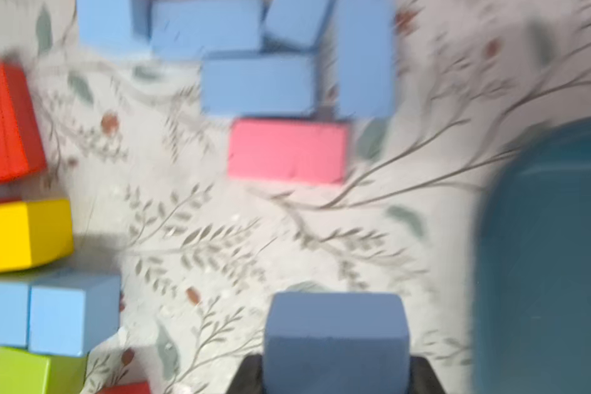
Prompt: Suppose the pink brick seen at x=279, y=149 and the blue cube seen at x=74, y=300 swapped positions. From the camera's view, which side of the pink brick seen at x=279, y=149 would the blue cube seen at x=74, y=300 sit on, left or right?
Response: right

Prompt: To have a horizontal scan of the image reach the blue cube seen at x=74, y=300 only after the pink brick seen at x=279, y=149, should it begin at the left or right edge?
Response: right

